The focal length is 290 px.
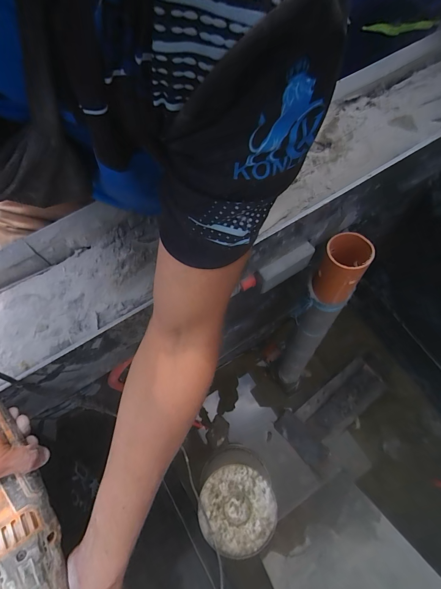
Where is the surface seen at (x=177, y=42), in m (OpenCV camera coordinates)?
(-0.021, -0.124, 0.145)

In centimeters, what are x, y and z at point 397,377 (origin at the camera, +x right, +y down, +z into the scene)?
(81.4, 38.0, 135.7)

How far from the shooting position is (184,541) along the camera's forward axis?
3.262 feet

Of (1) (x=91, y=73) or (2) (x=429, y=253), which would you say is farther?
(2) (x=429, y=253)

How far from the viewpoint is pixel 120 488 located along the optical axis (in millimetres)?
285

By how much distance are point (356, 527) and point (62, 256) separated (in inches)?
50.20

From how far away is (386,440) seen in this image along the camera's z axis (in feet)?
3.85

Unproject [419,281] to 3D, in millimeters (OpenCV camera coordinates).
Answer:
(686, -46, 1015)

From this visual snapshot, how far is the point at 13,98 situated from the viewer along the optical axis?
0.20 m

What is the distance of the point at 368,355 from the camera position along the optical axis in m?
1.46

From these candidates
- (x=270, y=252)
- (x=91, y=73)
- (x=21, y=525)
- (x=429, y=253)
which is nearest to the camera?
(x=91, y=73)

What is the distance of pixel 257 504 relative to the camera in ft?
3.17

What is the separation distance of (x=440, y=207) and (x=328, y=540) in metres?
1.17

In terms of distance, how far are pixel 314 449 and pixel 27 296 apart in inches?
45.93

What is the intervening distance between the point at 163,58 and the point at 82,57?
4.8 centimetres

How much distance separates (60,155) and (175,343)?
19.3 centimetres

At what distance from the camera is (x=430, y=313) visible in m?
1.02

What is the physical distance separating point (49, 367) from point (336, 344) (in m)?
1.51

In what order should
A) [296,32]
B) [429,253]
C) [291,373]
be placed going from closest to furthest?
[296,32] < [429,253] < [291,373]

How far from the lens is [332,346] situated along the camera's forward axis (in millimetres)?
1683

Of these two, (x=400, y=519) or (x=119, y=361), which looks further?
(x=400, y=519)

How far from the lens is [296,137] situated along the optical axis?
0.18 meters

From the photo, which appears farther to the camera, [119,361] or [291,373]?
[291,373]
